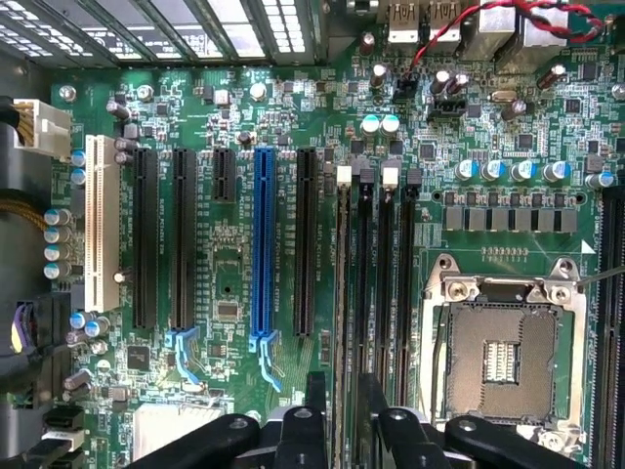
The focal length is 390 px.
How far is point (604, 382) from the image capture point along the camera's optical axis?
0.181m

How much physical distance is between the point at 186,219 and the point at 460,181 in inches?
5.37

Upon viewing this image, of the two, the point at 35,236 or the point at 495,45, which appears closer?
the point at 495,45

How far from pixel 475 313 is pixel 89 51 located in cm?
22.2

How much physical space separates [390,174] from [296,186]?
4.5cm

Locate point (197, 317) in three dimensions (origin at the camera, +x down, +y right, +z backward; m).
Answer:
(0.040, -0.059, -0.198)

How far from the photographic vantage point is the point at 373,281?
189 mm

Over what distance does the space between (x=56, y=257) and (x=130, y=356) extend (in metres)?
0.063

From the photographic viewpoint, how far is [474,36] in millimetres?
161

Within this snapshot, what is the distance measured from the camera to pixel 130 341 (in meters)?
0.201

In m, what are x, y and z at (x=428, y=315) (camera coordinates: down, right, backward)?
(0.037, 0.057, -0.187)

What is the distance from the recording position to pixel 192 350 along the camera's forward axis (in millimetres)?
199

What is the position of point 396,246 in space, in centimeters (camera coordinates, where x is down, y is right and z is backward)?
(0.4, 4.2, -18.7)

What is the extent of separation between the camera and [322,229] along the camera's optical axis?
19.2 cm

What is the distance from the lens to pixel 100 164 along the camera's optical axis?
0.599 feet

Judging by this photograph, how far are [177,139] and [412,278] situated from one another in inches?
5.43

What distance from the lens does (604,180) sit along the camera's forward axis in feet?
0.564

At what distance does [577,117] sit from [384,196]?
3.90 inches

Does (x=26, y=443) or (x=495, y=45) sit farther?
(x=26, y=443)

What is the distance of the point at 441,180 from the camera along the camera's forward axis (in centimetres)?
18.6
